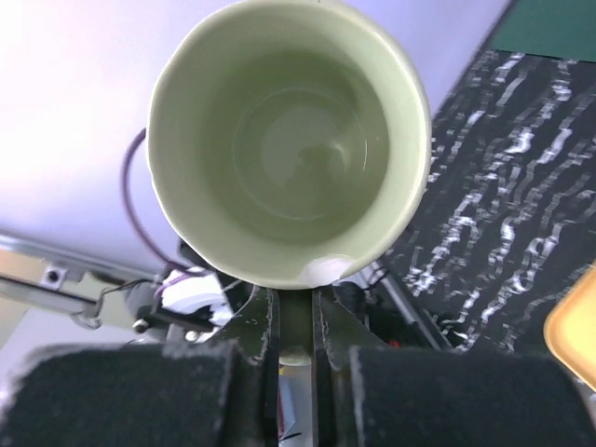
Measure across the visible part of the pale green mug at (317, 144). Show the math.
Real size ≈ 8.1 cm
Endpoints: (148, 144), (428, 144)
Size in the image = 428 - 148 = 280 px
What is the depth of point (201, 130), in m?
0.129
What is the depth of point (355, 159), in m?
0.152
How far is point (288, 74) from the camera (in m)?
0.135
